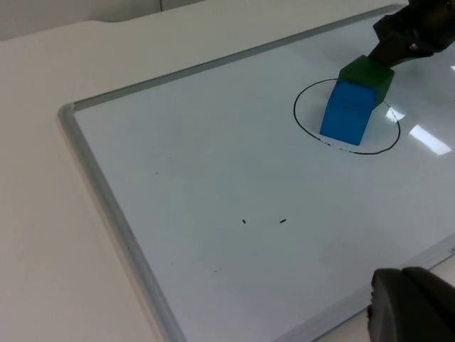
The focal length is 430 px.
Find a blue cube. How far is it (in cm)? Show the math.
Pixel: (351, 105)
Opposite edges: (340, 140), (357, 84)
Apparent span = √((357 − 340)² + (140 − 84)²) = 59 px
Actual span ≈ 6.8 cm
Depth = focal length × actual span / apparent span = 430 × 6.8 / 59 = 49.6 cm
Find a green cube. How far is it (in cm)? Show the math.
Pixel: (365, 73)
Opposite edges: (350, 63), (387, 90)
Apparent span = √((387 − 350)² + (90 − 63)²) = 46 px
Actual span ≈ 5.8 cm
Depth = focal length × actual span / apparent span = 430 × 5.8 / 46 = 54.2 cm
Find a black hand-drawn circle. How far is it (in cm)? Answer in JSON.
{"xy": [387, 149], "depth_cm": 52.8}
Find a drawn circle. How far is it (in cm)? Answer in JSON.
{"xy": [382, 133], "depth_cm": 54.5}
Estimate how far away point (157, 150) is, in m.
0.51
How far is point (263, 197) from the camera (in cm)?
47.3
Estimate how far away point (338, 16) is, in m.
0.73
